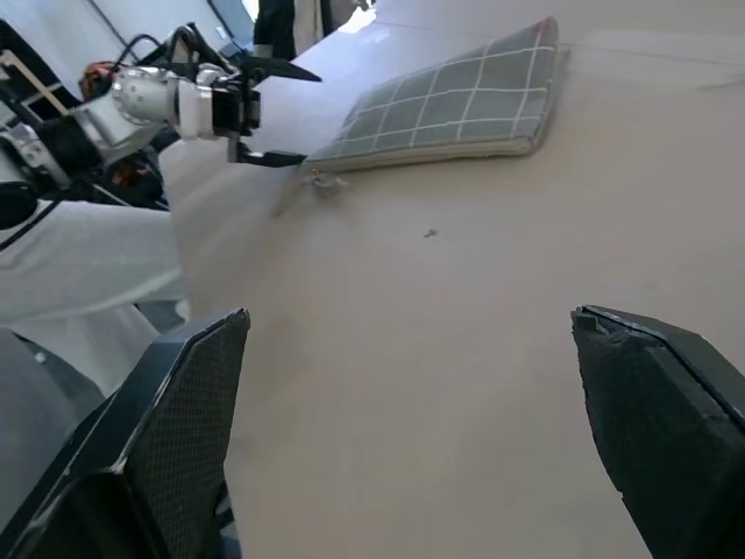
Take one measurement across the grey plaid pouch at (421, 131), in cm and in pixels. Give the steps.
Actual span ≈ 20.6 cm
Opposite edges: (324, 171), (553, 79)
Span in pixels = sqrt((553 - 324)^2 + (171 - 79)^2) = 247 px
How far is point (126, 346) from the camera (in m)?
0.88
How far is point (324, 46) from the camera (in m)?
0.74
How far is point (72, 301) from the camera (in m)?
0.78
